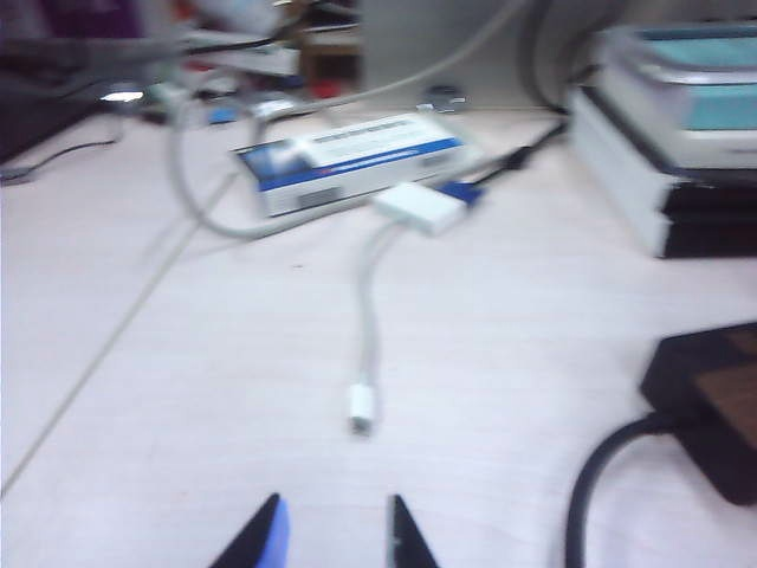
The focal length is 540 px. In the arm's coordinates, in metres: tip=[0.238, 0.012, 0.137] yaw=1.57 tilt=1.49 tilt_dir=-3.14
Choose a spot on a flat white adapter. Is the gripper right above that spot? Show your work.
Flat white adapter: at (421, 211)
Where the gripper would land: below the image
Error right in the image: about 0.026 m
Error up in the image: about 0.293 m
Image right, in the arm's axes = (cos(yaw), sin(yaw)) = (cos(1.57), sin(1.57)) = (0.001, 1.000)
Image up, in the arm's axes = (-sin(yaw), cos(yaw)) = (-1.000, 0.001)
Move = error right * image right + error up * image up = 0.026 * (0.001, 1.000) + 0.293 * (-1.000, 0.001) = (-0.293, 0.026) m
Target = tip + move = (0.238, 0.012) + (-0.293, 0.026) = (-0.055, 0.038) m
Length of the move = sqrt((-0.293)^2 + 0.026^2) = 0.294 m
Lined up (within 0.02 m)? 0.294 >= 0.02, so no
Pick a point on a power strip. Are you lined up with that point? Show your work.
Power strip: at (709, 402)
Where the gripper would land: below the image
Error right in the image: about 0.135 m
Error up in the image: about 0.100 m
Image right, in the arm's axes = (cos(yaw), sin(yaw)) = (cos(1.57), sin(1.57)) = (0.001, 1.000)
Image up, in the arm's axes = (-sin(yaw), cos(yaw)) = (-1.000, 0.001)
Move = error right * image right + error up * image up = 0.135 * (0.001, 1.000) + 0.100 * (-1.000, 0.001) = (-0.100, 0.135) m
Target = tip + move = (0.238, 0.012) + (-0.100, 0.135) = (0.138, 0.147) m
Length of the move = sqrt((-0.100)^2 + 0.135^2) = 0.168 m
Lined up (within 0.02 m)? 0.168 >= 0.02, so no
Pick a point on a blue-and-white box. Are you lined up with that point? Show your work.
Blue-and-white box: at (356, 160)
Where the gripper would land: below the image
Error right in the image: about -0.024 m
Error up in the image: about 0.366 m
Image right, in the arm's axes = (cos(yaw), sin(yaw)) = (cos(1.57), sin(1.57)) = (0.001, 1.000)
Image up, in the arm's axes = (-sin(yaw), cos(yaw)) = (-1.000, 0.001)
Move = error right * image right + error up * image up = -0.024 * (0.001, 1.000) + 0.366 * (-1.000, 0.001) = (-0.366, -0.024) m
Target = tip + move = (0.238, 0.012) + (-0.366, -0.024) = (-0.128, -0.012) m
Length of the move = sqrt((-0.366)^2 + (-0.024)^2) = 0.367 m
Lined up (within 0.02 m)? 0.367 >= 0.02, so no
